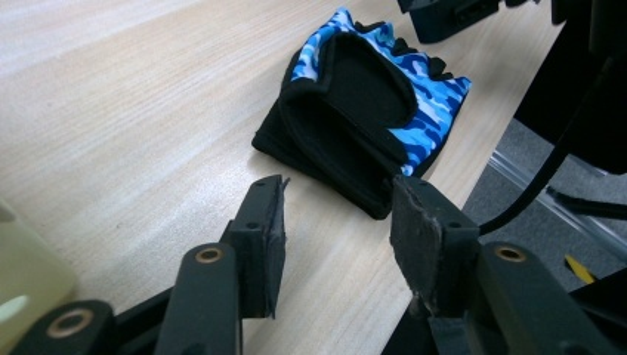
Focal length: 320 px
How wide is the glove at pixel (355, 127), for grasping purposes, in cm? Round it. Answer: About 8cm across.
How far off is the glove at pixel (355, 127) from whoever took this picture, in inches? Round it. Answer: 5in, roughly.
